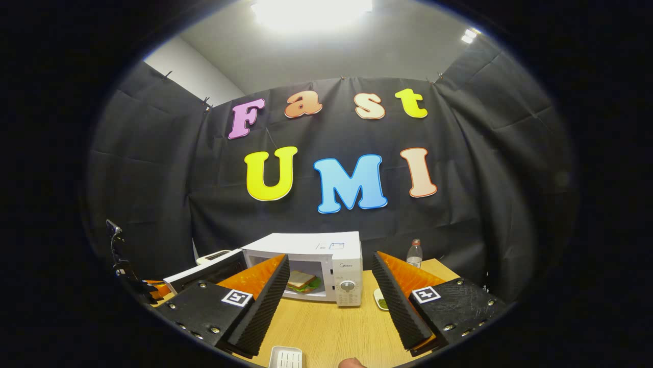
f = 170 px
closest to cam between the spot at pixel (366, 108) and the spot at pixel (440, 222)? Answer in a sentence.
Between the spot at pixel (366, 108) and the spot at pixel (440, 222), the lens is nearest to the spot at pixel (440, 222).
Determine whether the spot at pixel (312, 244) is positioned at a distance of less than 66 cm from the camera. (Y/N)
Y
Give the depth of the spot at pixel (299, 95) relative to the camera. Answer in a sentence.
The camera sees the spot at pixel (299, 95) at a depth of 87.5 cm.
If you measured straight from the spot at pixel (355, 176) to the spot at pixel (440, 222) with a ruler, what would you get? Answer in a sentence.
The Euclidean distance from the spot at pixel (355, 176) to the spot at pixel (440, 222) measures 53.6 cm.
